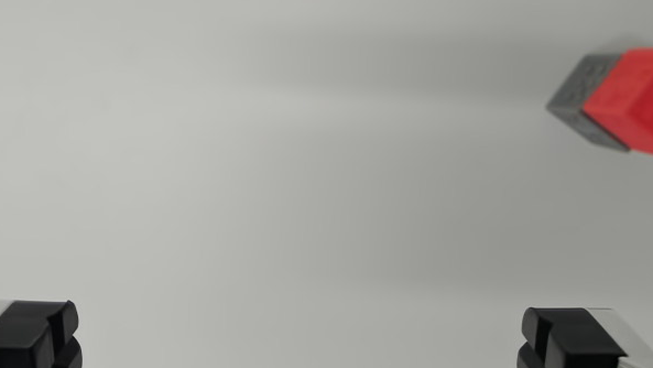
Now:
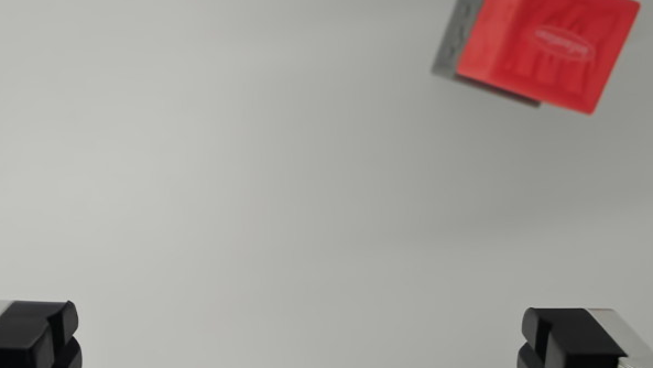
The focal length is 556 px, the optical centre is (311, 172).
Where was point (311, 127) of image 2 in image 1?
[442, 122]
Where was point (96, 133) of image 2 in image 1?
[278, 78]
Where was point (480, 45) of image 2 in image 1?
[611, 93]
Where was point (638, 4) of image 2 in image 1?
out of view
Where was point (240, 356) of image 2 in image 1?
[324, 288]
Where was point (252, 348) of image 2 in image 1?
[336, 284]
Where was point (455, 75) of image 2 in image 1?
[579, 112]
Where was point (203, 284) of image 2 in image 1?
[316, 221]
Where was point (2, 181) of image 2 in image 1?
[191, 92]
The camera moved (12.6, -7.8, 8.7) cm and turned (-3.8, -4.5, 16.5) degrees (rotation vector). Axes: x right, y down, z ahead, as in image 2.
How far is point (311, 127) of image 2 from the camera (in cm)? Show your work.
Match in image 1: (442, 122)
Lens distortion: small
Corrected for the turn = (442, 122) rotated by (3.8, 4.5, -16.5) degrees = (464, 41)
Shift in x = 464 - 311 = 153 px
Pixels from centre = 464 - 311 = 153 px
Depth = (focal length × move right - pixels from centre × move ahead) / shift = (556 × 12.6 - 153 × 8.7) / 153 = (7005.6 - 1331.1) / 153 = 5674.5 / 153 = 37.1 cm
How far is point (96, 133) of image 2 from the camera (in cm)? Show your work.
Match in image 1: (278, 78)
Lens distortion: small
Corrected for the turn = (278, 78) rotated by (3.8, 4.5, -16.5) degrees = (290, 48)
Shift in x = 290 - 96 = 194 px
Pixels from centre = 290 - 311 = -21 px
Depth = (focal length × move right - pixels from centre × move ahead) / shift = (556 × 12.6 - (-21) × 8.7) / 194 = (7005.6 - (-182.7)) / 194 = 7188.3 / 194 = 37.1 cm
